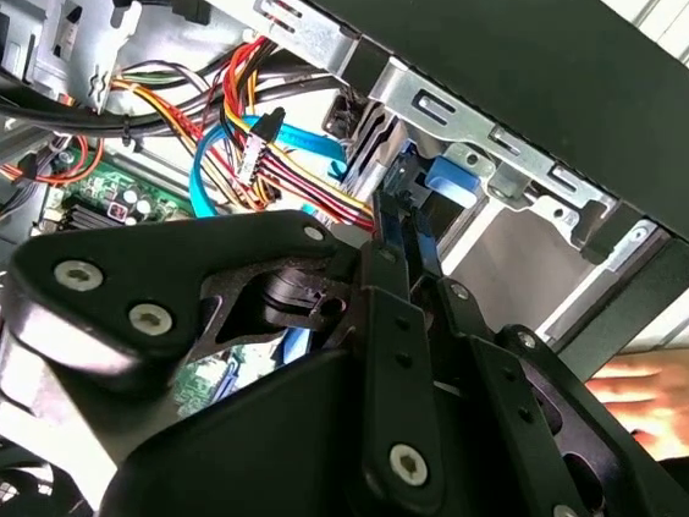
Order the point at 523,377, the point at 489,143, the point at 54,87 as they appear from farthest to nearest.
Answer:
the point at 54,87, the point at 489,143, the point at 523,377

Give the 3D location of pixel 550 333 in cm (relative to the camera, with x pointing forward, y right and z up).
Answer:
(17.2, 7.4, -2.7)

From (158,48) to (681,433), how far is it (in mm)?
464

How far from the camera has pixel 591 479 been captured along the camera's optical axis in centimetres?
9.5

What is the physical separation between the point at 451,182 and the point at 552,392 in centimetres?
7.0

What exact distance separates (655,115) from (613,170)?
0.057ft

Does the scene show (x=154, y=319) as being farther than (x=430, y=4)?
No

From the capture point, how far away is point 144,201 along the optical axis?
30.6cm

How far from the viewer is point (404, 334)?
9.1 cm

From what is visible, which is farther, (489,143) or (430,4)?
(489,143)

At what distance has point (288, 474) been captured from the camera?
0.211 ft

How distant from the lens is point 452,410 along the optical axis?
0.292ft

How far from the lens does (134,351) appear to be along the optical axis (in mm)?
66

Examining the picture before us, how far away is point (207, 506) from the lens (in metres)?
0.056

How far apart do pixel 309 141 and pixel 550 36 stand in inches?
3.94

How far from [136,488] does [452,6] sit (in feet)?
0.389

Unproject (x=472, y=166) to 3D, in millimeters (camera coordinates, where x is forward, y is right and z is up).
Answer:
(152, 40, 29)

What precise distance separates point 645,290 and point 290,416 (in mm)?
136

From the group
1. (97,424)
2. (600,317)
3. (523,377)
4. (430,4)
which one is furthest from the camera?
(600,317)

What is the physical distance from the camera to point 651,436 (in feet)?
1.233

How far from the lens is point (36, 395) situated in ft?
0.234

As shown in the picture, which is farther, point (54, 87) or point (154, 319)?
point (54, 87)

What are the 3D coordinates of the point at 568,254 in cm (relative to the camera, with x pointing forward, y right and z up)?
(20.2, 9.6, 0.2)
